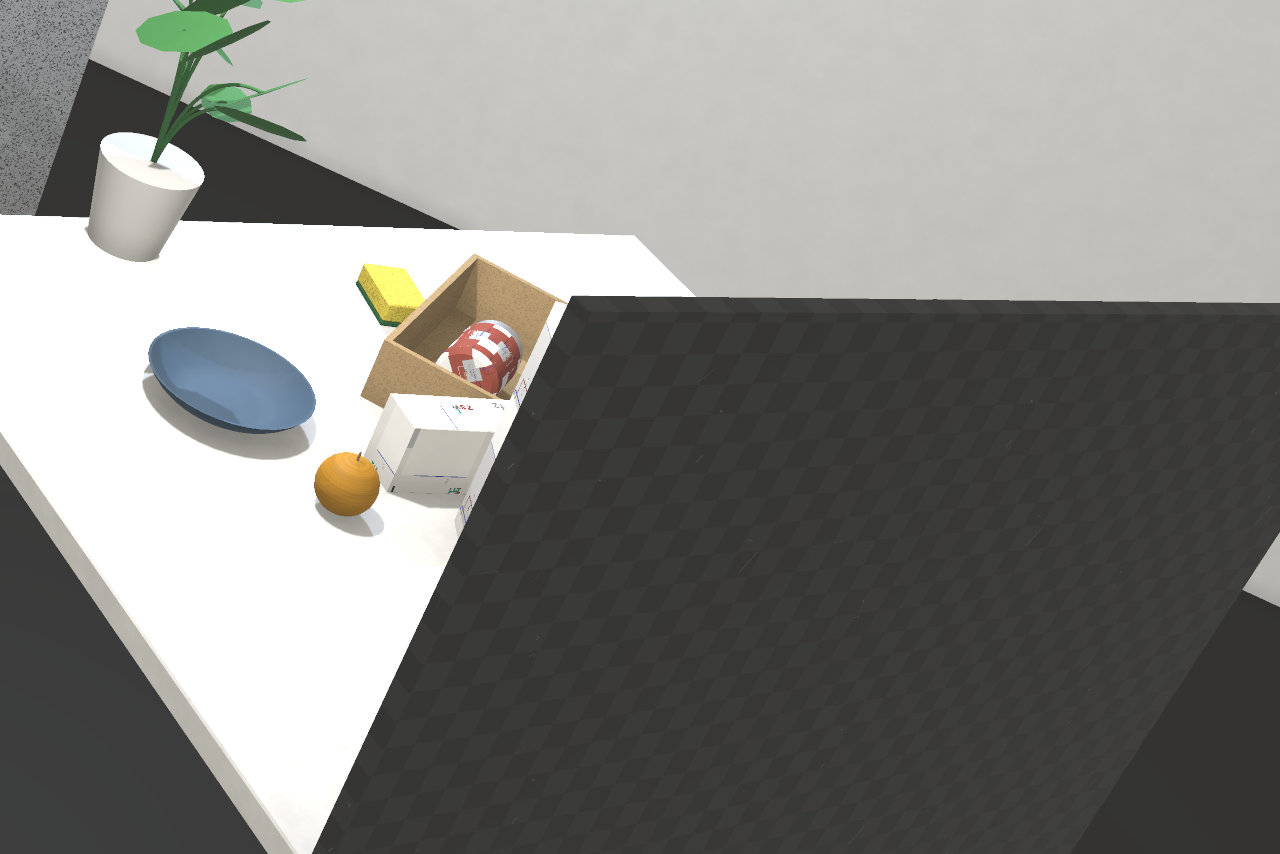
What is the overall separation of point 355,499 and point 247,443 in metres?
0.149

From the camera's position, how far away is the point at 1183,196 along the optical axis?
16.457 feet

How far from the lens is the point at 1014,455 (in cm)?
228.1

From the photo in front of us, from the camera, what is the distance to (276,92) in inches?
204.29

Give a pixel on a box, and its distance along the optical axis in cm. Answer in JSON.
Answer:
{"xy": [432, 442], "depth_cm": 260.3}

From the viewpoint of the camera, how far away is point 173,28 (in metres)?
2.635

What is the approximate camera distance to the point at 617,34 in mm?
5034

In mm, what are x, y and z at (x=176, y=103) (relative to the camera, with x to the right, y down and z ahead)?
(-500, -349, 2737)

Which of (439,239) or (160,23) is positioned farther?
(439,239)

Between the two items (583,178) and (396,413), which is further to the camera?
(583,178)

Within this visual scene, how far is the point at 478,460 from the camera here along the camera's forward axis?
2654mm

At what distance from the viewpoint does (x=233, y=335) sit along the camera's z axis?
268.7 centimetres

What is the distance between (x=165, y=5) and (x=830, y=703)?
319.6cm

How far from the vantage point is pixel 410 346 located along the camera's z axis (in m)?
2.854

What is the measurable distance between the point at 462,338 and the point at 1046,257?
2.521 meters

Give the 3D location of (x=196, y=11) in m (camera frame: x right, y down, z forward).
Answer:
(-0.462, -0.433, 2.643)

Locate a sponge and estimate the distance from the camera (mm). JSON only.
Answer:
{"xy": [389, 293], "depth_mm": 2917}

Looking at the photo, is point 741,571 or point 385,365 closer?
point 741,571

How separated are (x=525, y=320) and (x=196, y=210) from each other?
6.599ft
